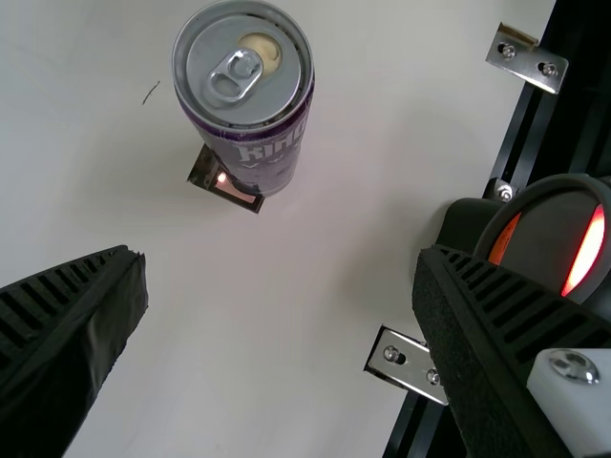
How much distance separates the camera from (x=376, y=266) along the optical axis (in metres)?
0.296

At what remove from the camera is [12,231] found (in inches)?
10.82

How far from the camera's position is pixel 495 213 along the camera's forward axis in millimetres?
250

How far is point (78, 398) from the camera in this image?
0.079m

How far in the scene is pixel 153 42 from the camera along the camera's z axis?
29.4cm

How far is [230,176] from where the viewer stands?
242 millimetres

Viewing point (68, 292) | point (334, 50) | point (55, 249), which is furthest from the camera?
point (334, 50)

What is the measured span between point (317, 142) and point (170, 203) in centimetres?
12.5

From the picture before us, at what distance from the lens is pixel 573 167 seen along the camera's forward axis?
32.1cm

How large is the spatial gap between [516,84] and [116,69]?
0.331 metres

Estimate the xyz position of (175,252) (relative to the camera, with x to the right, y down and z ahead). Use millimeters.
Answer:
(-100, 22, 284)

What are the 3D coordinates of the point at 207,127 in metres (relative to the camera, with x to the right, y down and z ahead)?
(-0.038, -0.038, 0.146)

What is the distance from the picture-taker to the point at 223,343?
282mm

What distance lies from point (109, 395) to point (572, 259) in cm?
31.0

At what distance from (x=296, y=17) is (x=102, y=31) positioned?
15.5 centimetres

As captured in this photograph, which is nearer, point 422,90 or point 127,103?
point 127,103

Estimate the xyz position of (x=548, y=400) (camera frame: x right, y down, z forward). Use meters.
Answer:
(0.041, 0.030, 0.062)

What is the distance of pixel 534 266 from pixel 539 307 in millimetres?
140

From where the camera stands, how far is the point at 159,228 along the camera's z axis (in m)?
0.284

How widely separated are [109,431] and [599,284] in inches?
12.55

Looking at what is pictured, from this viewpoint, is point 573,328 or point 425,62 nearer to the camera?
point 573,328

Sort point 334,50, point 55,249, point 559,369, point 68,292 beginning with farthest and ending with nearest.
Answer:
point 334,50, point 55,249, point 68,292, point 559,369
